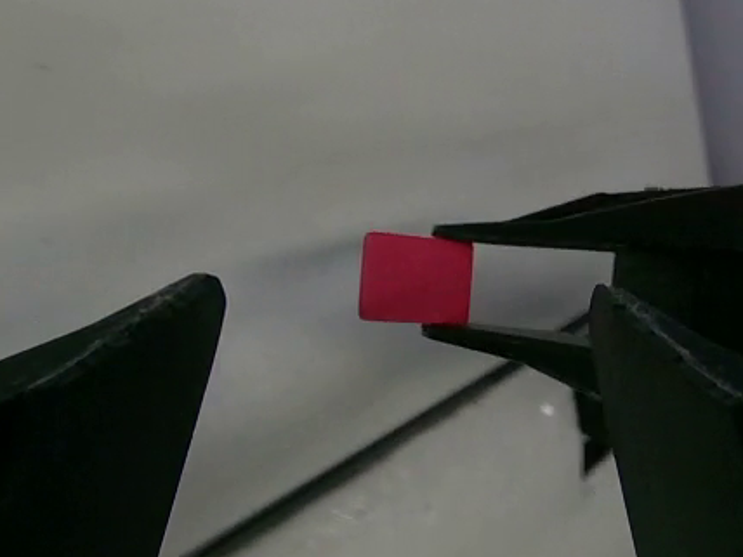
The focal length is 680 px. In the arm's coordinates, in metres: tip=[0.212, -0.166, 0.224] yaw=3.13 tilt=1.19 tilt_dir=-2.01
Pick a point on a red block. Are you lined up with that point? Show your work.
Red block: pixel (415, 280)
Spot straight below the gripper: (64, 296)
Error right in the picture ≈ 0.061 m
Error up in the picture ≈ 0.006 m
Picture right, in the arm's axes = (cos(yaw), sin(yaw)) = (cos(3.13), sin(3.13)) = (-1.000, 0.012)
Picture up, in the arm's axes = (-sin(yaw), cos(yaw)) = (-0.012, -1.000)
Move = error right × picture right + error up × picture up = 0.061 × (-1.000, 0.012) + 0.006 × (-0.012, -1.000) = (-0.061, -0.005) m
New position = tip + move = (0.212, -0.166) + (-0.061, -0.005) = (0.151, -0.171) m
Distance to move = √((-0.061)² + (-0.005)²) = 0.061 m
Lined up (within 0.02 m)? 0.061 ≥ 0.02, so no
